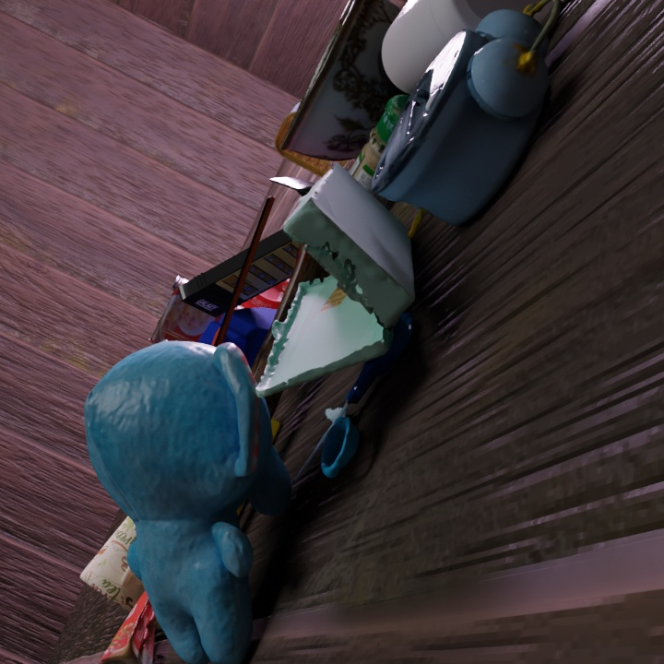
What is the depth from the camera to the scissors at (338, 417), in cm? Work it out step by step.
Edge pixels: (403, 313), (324, 476)
Real size across the line of sight ≈ 9.6 cm
Apparent size = √((403 − 324)² + (476 − 313)²) = 181 px
Focal length ≈ 850 px
Distance from the camera = focal length × real size ÷ apparent size = 850 × 9.6 ÷ 181 = 45.1 cm
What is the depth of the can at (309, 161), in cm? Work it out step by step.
Edge pixels: (293, 106), (345, 165)
Real size across the line of sight ≈ 8.3 cm
Apparent size = √((345 − 293)² + (165 − 106)²) = 79 px
Distance from the camera = focal length × real size ÷ apparent size = 850 × 8.3 ÷ 79 = 89.3 cm
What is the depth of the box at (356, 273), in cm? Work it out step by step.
Edge pixels: (337, 165), (298, 385)
Real size across the line of sight ≈ 12.1 cm
Apparent size = √((337 − 298)² + (385 − 165)²) = 223 px
Distance from the camera = focal length × real size ÷ apparent size = 850 × 12.1 ÷ 223 = 46.1 cm
